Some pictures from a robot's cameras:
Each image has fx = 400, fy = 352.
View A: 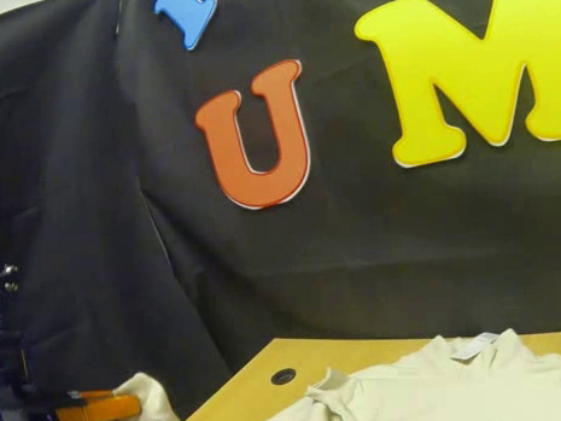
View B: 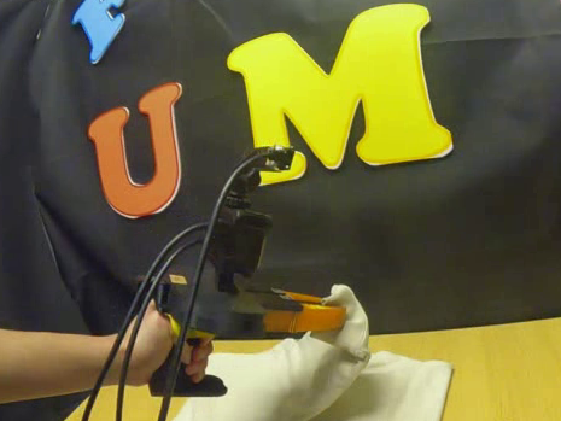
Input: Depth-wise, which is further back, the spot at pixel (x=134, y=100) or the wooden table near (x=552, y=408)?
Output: The spot at pixel (x=134, y=100).
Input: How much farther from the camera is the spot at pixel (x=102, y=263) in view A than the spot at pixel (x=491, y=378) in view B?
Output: 49.7 cm.
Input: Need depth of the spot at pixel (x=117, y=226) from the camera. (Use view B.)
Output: About 89.5 cm.
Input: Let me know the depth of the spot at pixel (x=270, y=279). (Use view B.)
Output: About 74.4 cm.
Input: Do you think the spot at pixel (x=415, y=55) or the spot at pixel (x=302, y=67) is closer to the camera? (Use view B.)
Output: The spot at pixel (x=415, y=55).
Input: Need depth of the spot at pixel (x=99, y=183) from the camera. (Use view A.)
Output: About 97.9 cm.
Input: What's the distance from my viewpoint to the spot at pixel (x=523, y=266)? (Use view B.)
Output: About 53.4 cm.
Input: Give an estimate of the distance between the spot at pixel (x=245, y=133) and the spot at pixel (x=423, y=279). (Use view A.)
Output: About 47.1 cm.
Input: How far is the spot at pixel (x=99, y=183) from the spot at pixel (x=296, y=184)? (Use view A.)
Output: About 59.5 cm.
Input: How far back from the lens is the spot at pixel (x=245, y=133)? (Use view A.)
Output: About 77.4 cm.
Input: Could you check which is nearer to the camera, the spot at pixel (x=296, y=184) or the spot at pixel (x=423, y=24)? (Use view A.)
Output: The spot at pixel (x=423, y=24).
